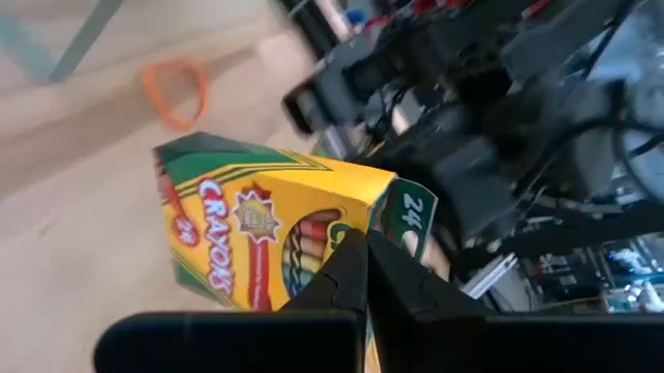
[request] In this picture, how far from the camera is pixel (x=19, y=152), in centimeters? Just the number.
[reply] 18.4
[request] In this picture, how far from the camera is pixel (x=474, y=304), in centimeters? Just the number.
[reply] 6.1
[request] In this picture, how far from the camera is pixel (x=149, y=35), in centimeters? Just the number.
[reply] 27.7
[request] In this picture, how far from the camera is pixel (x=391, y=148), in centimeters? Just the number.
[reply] 22.0
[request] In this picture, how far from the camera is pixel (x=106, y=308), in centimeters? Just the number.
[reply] 19.0
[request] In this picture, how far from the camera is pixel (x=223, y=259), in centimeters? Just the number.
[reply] 13.5
